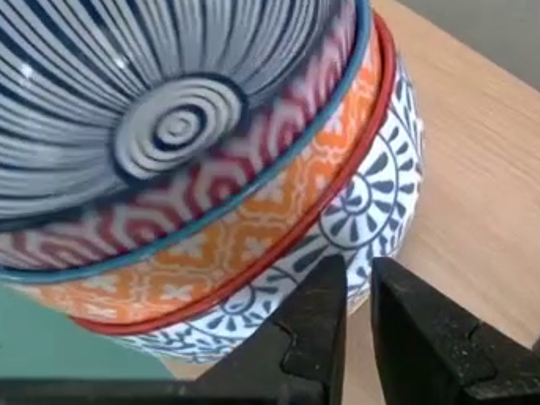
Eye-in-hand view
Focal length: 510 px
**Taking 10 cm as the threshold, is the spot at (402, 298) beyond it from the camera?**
no

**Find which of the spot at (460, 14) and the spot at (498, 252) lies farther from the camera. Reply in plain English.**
My answer is the spot at (460, 14).

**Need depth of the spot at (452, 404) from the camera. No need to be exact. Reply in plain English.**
Roughly 6 cm from the viewpoint.

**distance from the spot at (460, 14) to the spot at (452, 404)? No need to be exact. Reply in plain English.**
Around 137 cm, point to point.

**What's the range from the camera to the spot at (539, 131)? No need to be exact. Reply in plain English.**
That's 21 cm.

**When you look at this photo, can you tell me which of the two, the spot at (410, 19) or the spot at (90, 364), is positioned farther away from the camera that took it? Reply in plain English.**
The spot at (90, 364) lies farther out.

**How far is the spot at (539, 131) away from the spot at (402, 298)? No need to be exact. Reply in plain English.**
roughly 17 cm

